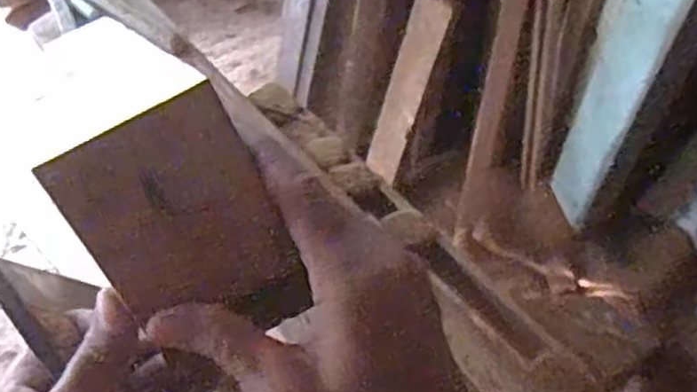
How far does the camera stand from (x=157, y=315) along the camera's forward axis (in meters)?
0.29

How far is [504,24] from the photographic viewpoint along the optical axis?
1193 mm

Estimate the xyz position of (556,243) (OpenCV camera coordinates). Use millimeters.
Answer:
(410, 96, 1389)

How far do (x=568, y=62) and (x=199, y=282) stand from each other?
1.03m

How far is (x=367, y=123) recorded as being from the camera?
1406 millimetres

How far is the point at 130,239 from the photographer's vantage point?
0.29m

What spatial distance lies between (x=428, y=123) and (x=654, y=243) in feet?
1.69

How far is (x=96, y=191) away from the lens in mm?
285

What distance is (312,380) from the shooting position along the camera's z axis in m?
0.28

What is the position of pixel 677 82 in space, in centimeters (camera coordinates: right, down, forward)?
(57.6, -19.6, 124.5)

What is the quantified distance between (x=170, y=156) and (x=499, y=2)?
3.219 feet

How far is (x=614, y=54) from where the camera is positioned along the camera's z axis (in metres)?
1.12

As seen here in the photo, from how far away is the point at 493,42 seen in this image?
1223 mm

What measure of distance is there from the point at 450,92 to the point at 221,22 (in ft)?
3.03

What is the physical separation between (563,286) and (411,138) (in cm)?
41.5

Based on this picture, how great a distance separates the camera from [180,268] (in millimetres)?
295

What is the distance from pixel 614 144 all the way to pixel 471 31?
0.31 m

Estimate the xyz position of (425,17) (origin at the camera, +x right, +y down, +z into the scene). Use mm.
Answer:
(133, -302, 1231)
